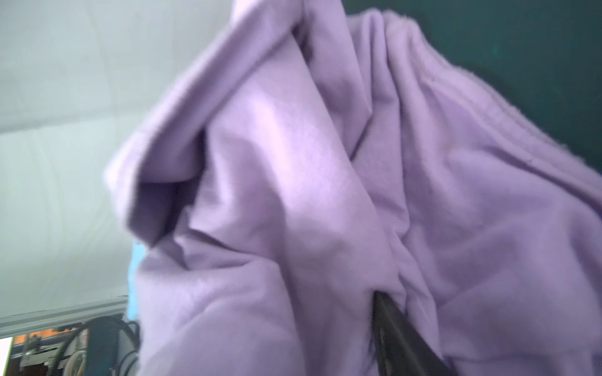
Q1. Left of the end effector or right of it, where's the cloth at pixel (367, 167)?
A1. Right.

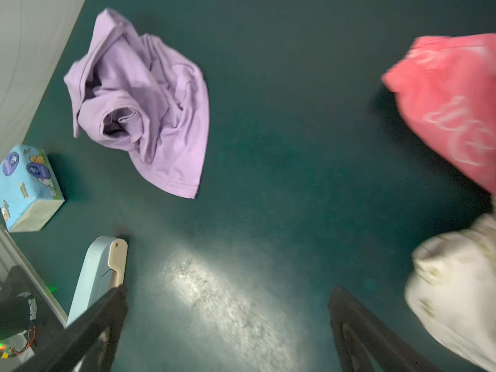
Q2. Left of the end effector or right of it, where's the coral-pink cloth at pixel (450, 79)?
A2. Right.

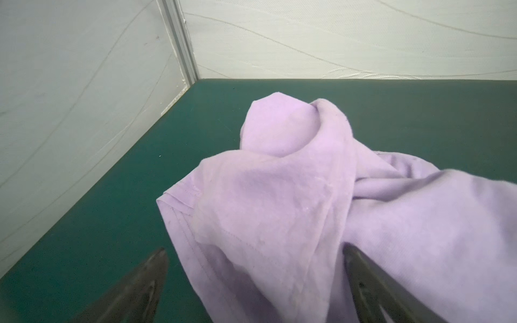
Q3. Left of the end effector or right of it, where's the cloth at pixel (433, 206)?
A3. Right.

